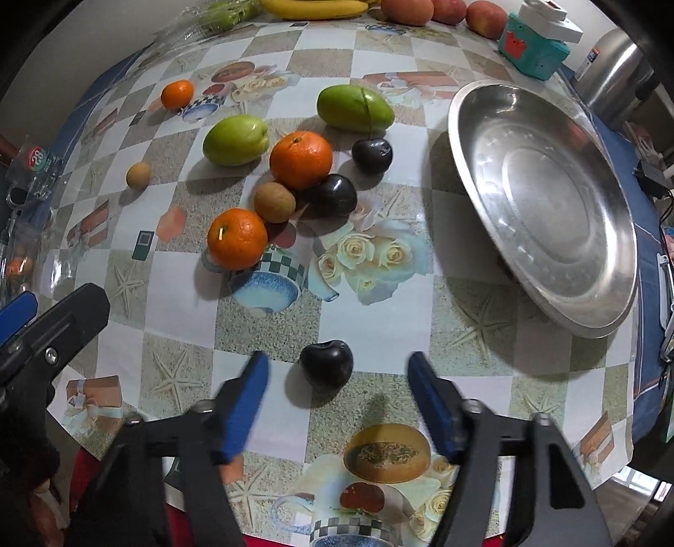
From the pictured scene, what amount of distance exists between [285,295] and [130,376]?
14.5 cm

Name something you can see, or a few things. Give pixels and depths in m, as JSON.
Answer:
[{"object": "lone dark cherry", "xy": [326, 364], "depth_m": 0.123}, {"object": "steel plate", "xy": [544, 202], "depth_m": 0.154}, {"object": "brown longan", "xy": [274, 202], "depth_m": 0.138}]

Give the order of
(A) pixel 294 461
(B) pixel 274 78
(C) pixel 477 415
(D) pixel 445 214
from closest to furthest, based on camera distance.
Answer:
(C) pixel 477 415
(A) pixel 294 461
(D) pixel 445 214
(B) pixel 274 78

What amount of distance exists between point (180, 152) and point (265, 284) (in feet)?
0.504

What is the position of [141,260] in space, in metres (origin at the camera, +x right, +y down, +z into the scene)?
(-0.152, -0.023, 0.159)

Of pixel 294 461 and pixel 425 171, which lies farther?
pixel 425 171

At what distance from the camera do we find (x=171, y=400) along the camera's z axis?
0.464 feet

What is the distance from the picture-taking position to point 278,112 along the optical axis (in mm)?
175

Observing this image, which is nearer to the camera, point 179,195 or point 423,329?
point 423,329

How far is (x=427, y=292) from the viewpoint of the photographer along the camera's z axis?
14.8 centimetres

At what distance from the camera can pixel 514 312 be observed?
0.469 ft

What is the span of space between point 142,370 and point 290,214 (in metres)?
0.157

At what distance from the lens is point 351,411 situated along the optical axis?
13.7 cm

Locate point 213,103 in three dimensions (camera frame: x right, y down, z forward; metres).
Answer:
(-0.120, -0.183, 0.183)

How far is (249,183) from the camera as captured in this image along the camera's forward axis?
165 mm

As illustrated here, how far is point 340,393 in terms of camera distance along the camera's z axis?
0.140 m

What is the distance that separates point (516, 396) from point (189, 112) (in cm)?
37.2

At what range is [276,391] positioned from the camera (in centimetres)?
14.2
